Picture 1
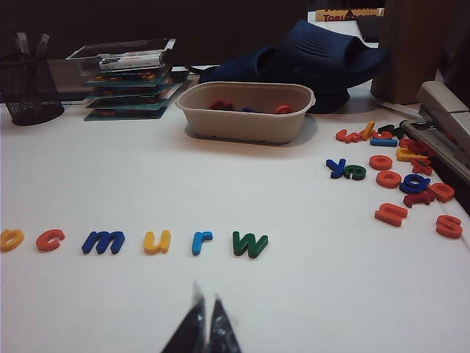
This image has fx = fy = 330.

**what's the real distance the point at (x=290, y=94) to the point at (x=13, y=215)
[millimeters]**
378 millimeters

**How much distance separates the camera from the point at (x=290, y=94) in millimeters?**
489 millimeters

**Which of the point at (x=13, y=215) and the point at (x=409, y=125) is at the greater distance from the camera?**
the point at (x=409, y=125)

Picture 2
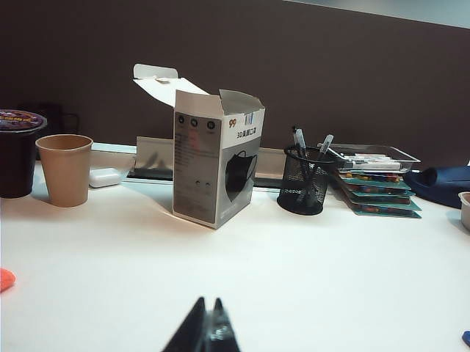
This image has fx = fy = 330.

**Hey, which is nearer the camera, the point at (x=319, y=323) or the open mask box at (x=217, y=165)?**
the point at (x=319, y=323)

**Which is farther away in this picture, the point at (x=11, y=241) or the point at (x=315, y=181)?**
the point at (x=315, y=181)

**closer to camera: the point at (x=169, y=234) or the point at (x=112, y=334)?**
the point at (x=112, y=334)

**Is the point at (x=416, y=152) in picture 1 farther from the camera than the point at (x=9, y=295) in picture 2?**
yes

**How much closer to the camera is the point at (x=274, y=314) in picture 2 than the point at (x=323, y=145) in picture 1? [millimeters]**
89 millimeters

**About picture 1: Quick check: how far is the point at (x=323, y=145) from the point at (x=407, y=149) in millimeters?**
98 millimeters

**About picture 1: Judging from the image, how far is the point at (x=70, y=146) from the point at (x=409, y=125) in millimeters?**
470 millimeters

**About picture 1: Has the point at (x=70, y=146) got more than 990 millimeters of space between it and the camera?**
no

